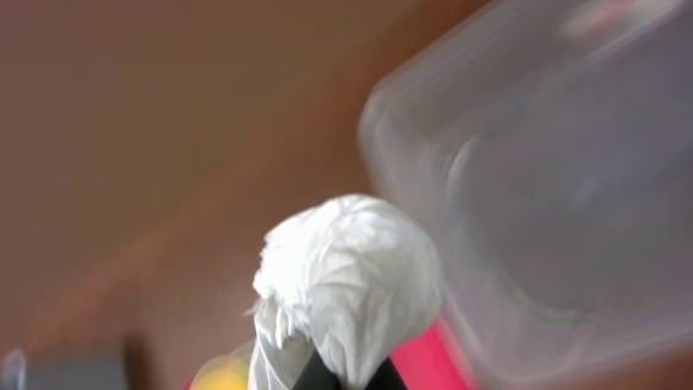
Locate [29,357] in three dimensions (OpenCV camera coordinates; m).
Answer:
(-0.480, 0.247, 0.590)

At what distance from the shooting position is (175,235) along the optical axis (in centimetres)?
48.2

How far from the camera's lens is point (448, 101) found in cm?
33.1

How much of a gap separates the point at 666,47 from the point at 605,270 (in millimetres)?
157

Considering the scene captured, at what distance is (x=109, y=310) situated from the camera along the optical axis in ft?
1.686

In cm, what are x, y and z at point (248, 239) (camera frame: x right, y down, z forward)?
(-10.4, 4.8, 41.8)

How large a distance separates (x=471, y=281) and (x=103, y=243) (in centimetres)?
44.8

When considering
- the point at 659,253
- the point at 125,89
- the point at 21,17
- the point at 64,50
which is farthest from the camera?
the point at 125,89

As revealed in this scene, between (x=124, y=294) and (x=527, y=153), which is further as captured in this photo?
(x=124, y=294)

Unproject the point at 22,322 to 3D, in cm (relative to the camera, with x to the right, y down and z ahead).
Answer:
(-47.4, 18.6, 57.0)

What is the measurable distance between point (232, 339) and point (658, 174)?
38.2 centimetres

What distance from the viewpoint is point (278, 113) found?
1.393 feet

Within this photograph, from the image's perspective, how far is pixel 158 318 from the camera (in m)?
0.461

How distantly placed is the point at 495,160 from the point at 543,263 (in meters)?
0.083

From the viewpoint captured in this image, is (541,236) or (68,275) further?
(68,275)

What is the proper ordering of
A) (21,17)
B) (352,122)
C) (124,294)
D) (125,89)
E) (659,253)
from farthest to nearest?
(124,294)
(352,122)
(125,89)
(21,17)
(659,253)

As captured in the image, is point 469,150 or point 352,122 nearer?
point 469,150

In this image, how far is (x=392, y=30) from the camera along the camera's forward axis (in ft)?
1.276

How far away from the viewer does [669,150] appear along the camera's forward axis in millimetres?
249

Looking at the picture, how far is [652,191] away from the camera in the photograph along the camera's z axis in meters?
0.247

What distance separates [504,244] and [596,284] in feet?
0.203

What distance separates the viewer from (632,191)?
25.3cm

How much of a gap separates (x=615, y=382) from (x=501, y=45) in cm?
25.4
